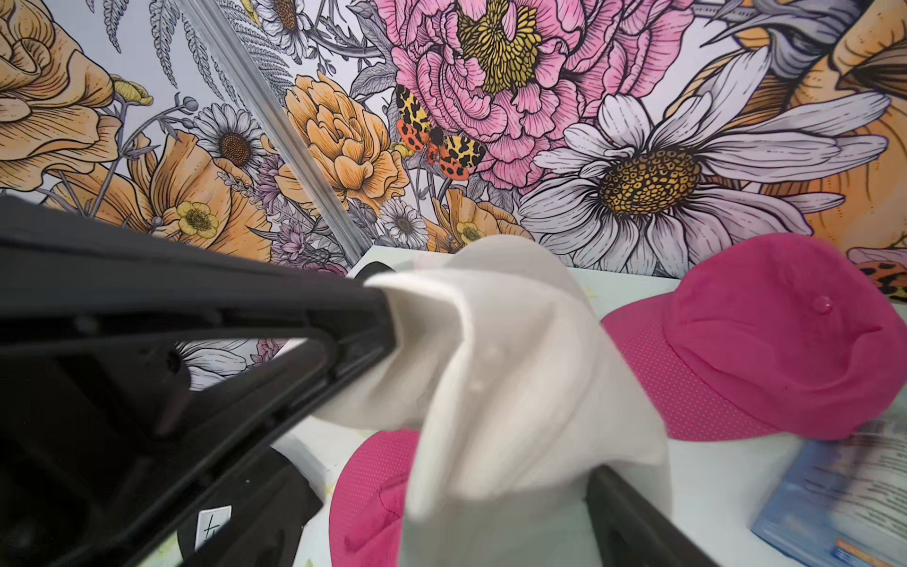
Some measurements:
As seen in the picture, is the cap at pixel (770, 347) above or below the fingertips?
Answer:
above
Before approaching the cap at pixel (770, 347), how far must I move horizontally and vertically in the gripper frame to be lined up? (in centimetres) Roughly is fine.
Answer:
right 28, down 7
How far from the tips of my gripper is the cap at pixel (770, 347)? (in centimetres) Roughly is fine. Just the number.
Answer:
33
